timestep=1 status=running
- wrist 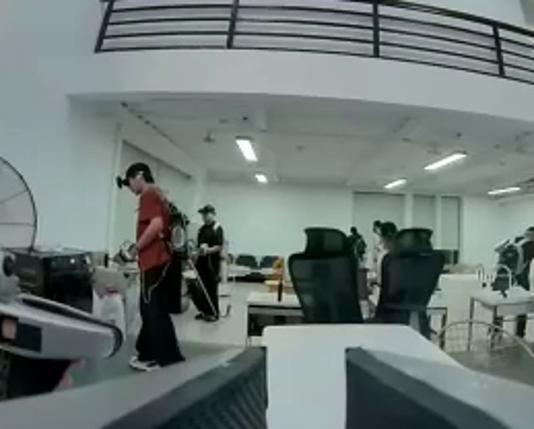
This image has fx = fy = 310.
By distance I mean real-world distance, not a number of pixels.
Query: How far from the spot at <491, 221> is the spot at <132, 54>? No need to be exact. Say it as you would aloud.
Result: six hundred fifty-nine centimetres
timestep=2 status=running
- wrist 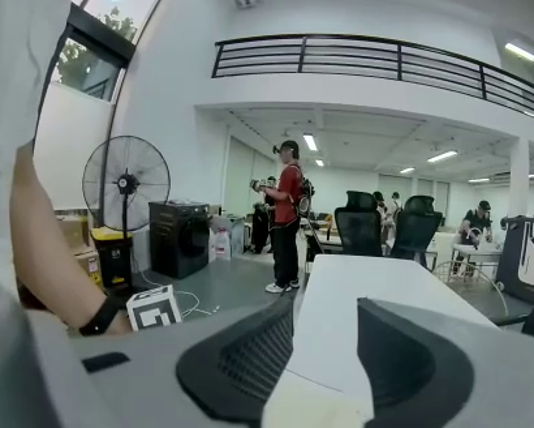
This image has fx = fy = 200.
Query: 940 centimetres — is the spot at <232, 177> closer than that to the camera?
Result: yes
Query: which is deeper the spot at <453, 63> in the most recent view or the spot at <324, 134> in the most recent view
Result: the spot at <324, 134> in the most recent view
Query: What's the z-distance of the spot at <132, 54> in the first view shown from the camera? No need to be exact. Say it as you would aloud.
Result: three hundred centimetres
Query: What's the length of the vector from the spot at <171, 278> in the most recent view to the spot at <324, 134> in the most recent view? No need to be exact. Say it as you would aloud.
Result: four hundred three centimetres
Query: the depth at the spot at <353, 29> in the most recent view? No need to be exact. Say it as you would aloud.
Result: two hundred thirty-two centimetres
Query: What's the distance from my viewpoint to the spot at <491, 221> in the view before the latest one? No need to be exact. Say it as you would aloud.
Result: five hundred twenty centimetres
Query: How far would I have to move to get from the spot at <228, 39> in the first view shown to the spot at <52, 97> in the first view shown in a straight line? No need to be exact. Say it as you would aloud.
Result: one hundred ninety-two centimetres
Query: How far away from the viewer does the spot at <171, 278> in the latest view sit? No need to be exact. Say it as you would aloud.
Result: two hundred thirty-seven centimetres
